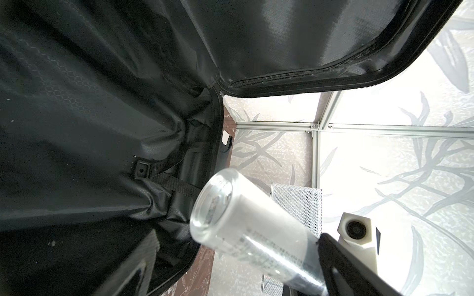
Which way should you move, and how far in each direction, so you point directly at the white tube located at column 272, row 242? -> 0.8 inches right; 0.4 inches up
